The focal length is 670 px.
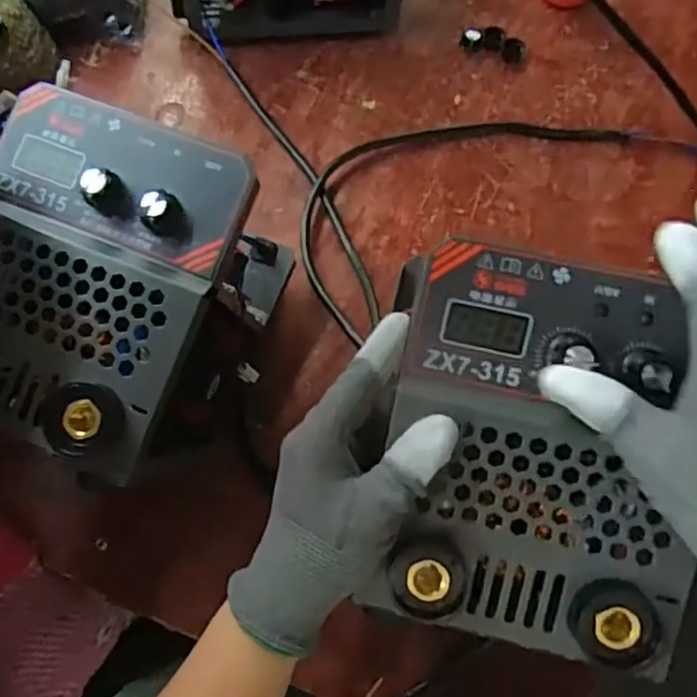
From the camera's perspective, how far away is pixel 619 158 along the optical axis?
0.682 m

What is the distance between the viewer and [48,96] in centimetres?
36.9

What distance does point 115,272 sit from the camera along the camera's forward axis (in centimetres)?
34.9

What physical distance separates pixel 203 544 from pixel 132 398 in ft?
0.811

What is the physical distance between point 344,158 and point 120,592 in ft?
1.442

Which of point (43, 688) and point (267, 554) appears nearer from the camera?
point (267, 554)

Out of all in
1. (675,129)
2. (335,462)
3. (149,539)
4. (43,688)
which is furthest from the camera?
(675,129)

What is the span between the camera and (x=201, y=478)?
0.544 meters

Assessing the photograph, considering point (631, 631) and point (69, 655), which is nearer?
point (631, 631)

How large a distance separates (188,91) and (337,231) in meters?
0.230

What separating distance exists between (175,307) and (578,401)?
0.654 ft

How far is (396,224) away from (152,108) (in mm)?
281

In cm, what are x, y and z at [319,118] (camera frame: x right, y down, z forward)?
(-3.1, -22.9, 66.6)

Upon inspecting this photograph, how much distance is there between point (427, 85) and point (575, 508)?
489mm

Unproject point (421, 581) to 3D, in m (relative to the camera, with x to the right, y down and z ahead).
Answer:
(0.033, 0.112, 0.334)

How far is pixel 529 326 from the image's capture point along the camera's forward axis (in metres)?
0.342

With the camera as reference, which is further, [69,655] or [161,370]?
[69,655]

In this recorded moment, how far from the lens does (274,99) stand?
668mm

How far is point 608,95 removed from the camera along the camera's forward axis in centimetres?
70.7

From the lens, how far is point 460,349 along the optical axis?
0.343 meters

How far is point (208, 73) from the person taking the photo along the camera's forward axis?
676mm

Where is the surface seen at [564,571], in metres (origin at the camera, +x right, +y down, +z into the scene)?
(0.102, 0.107, 0.343)

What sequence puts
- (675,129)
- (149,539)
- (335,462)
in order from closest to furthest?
(335,462)
(149,539)
(675,129)
